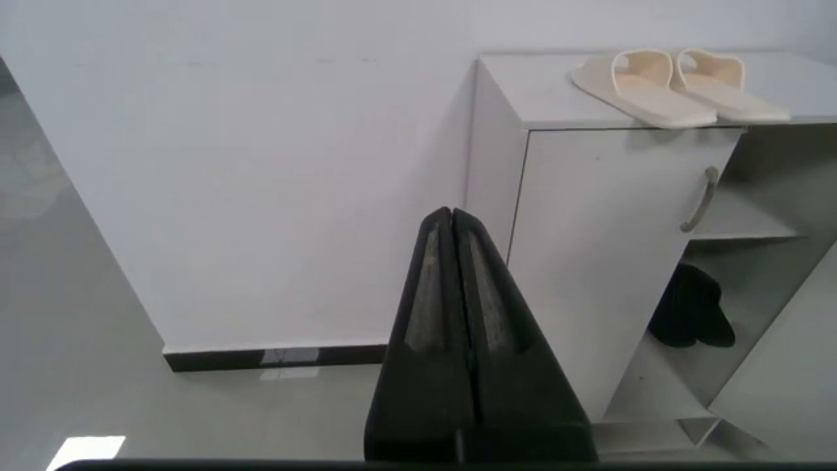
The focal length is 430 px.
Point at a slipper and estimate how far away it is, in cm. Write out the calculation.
Pixel: (625, 77)
Edge pixels: (593, 56), (715, 117)
Size in the image = sqrt((715 - 593)**2 + (117 - 56)**2) = 136 px
Physical size ~ 13.1 cm
Distance from the camera = focal length * physical size / size in the image = 430 * 13.1 / 136 = 41.4 cm
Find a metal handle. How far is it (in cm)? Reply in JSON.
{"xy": [687, 224], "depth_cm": 46.6}
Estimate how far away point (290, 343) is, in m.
0.87
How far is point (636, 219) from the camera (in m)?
0.46
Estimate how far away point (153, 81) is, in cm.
54.5
